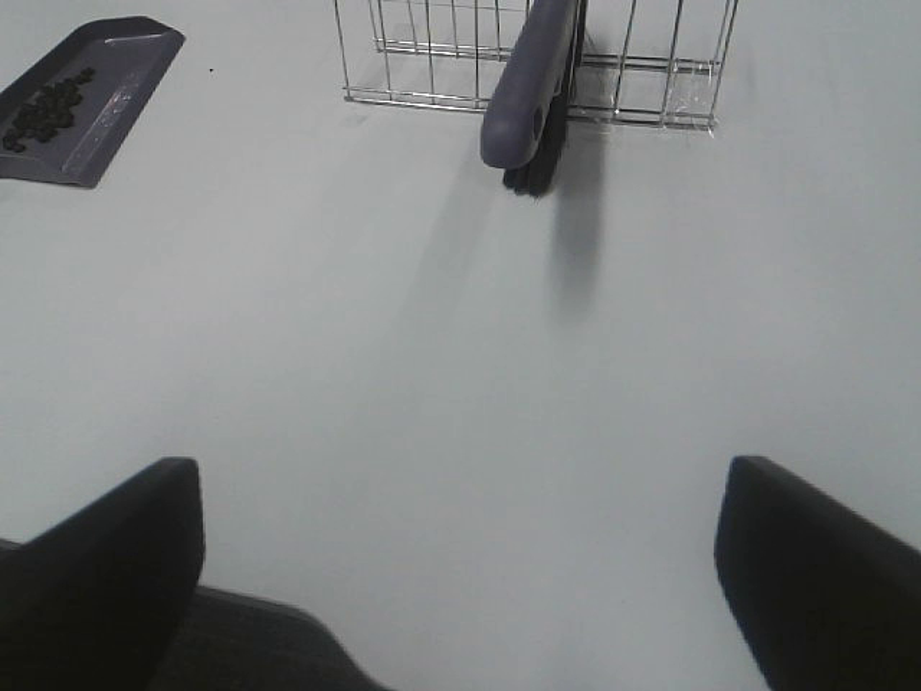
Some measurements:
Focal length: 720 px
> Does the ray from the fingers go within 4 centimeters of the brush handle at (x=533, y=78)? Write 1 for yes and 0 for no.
0
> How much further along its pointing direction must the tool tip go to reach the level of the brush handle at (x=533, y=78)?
11.3 inches
